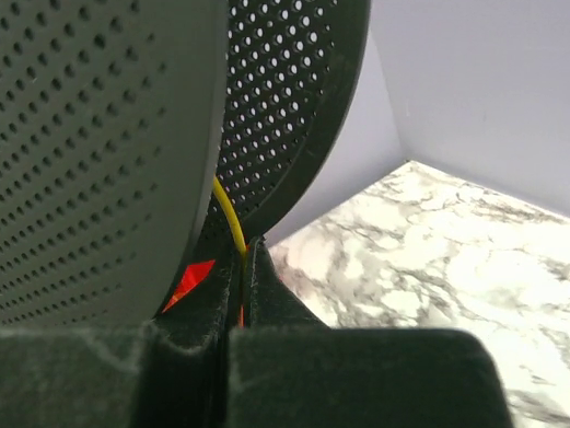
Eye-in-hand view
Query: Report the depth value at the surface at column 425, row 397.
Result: 3.2 cm.
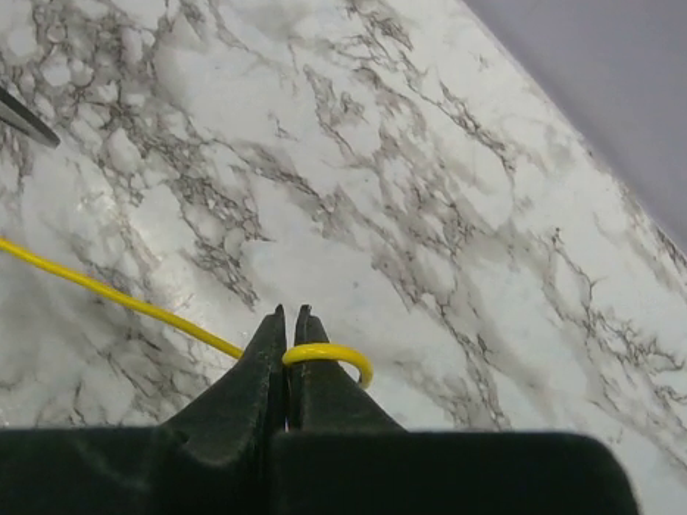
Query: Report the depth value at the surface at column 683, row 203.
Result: 49.5 cm.
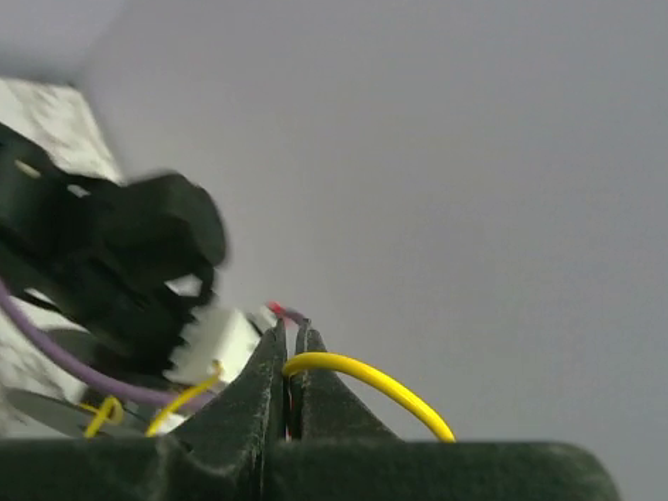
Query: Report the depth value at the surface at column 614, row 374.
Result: 56.3 cm.
